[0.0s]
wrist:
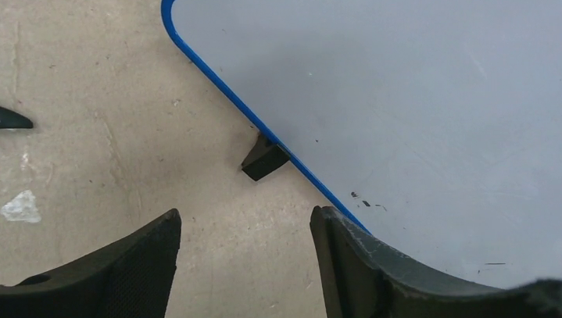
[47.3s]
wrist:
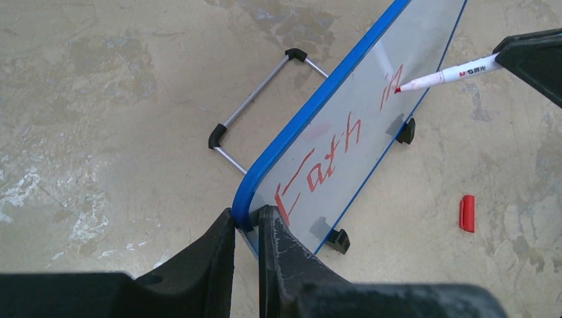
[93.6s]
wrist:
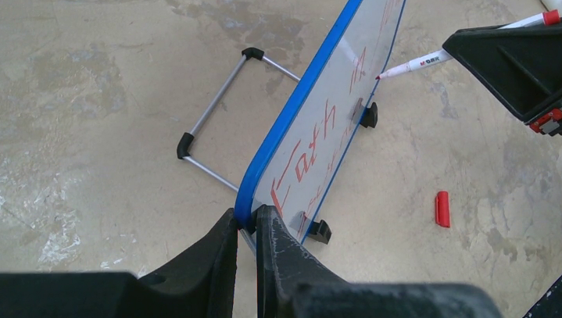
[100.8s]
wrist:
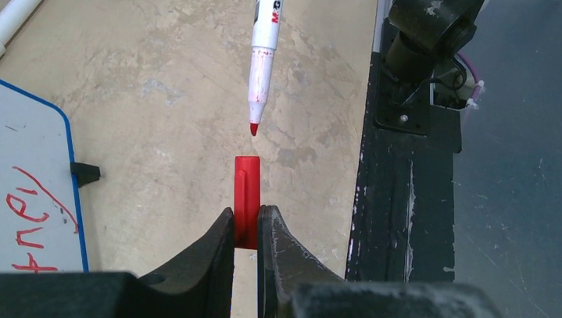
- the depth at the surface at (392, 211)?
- Close to 38.0 cm.
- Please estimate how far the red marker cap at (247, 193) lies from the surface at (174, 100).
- I get 32.5 cm.
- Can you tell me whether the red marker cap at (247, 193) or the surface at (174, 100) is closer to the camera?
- The red marker cap at (247, 193) is closest.
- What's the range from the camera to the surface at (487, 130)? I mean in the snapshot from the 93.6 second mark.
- About 46.2 cm from the camera.
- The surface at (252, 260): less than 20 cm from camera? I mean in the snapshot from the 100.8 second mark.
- Yes.
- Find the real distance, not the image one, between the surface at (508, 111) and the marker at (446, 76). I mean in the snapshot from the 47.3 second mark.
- ~29.8 cm
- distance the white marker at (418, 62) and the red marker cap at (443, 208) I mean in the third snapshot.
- Estimated: 19.2 cm.
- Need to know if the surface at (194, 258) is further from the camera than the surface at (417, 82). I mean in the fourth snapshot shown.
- No.
